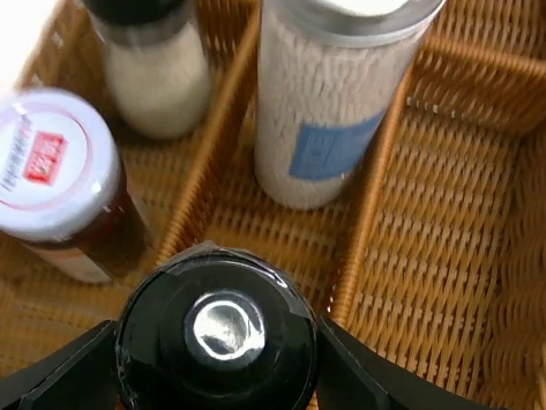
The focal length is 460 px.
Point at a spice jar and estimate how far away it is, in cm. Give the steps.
Position in the image: (40, 169)
Edges: (23, 241), (103, 122)
Size in pixels = √((103 - 23)² + (241 - 122)²) = 143 px
True size ≈ 5.6 cm
Depth = focal length × true size / size in pixels = 460 × 5.6 / 143 = 18.0 cm
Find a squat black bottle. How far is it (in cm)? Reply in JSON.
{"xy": [218, 353], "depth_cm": 11.7}
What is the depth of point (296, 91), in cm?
16.8
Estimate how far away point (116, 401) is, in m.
0.136
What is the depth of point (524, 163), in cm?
26.5
